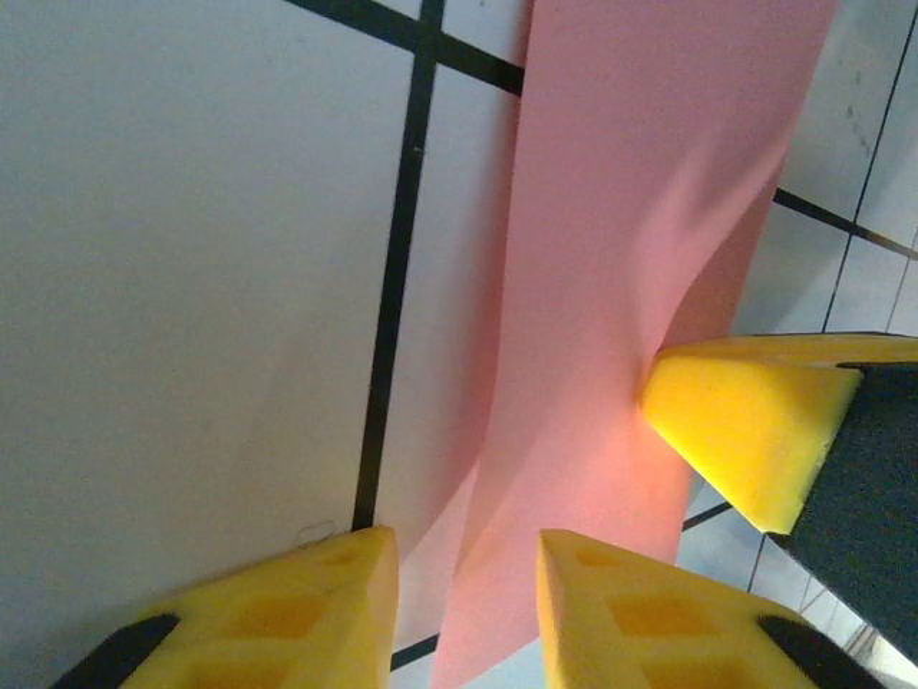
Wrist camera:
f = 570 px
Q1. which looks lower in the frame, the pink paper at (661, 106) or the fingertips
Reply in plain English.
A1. In the frame, the fingertips appear lower than the pink paper at (661, 106).

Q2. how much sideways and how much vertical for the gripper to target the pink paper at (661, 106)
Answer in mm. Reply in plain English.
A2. Move 39 mm right and 65 mm up to align with the pink paper.

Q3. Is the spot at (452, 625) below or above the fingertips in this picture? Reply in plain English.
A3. In the picture, the spot at (452, 625) is below the fingertips.

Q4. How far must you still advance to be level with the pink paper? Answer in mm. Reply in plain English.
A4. It's 52 mm.

